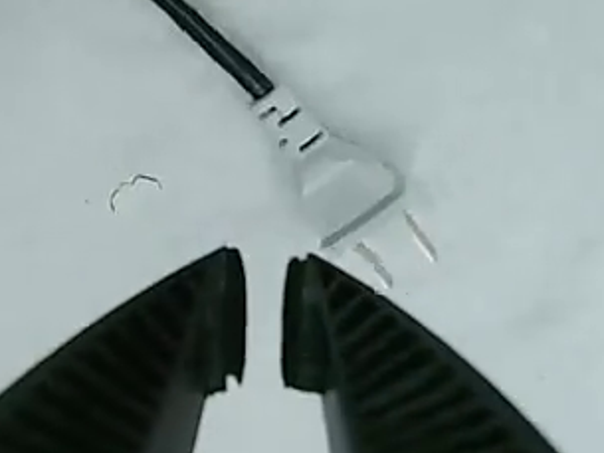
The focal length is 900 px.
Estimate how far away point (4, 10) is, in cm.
18.5
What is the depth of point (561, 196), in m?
0.21
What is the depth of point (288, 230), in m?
0.21
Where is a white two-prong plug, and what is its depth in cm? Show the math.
Pixel: (351, 188)
Edges: (300, 204), (383, 160)
Apparent span = √((383 − 300)² + (204 − 160)²) = 94 px
Actual span ≈ 2.1 cm
Depth = focal length × actual span ÷ apparent span = 900 × 2.1 ÷ 94 = 20.1 cm
